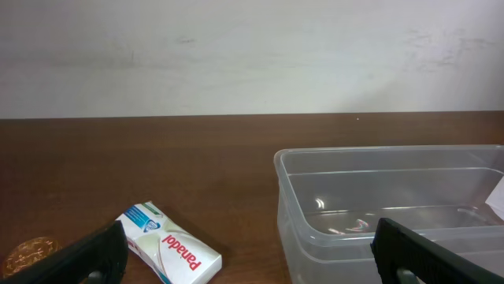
In the gripper's frame of reference, is the gold-lidded balm jar up or down from the jaws' axis, and how much, in mm?
109 mm down
Compared with the jaws, is the container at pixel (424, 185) on the left or the right?
right
Is the gold-lidded balm jar sitting left or right of the fingertips?
left
How far must the end effector move forward until its tips are level with the gold-lidded balm jar, in mm?
88 mm
Still short of the container after the jaws advance 400 mm straight ahead?
no
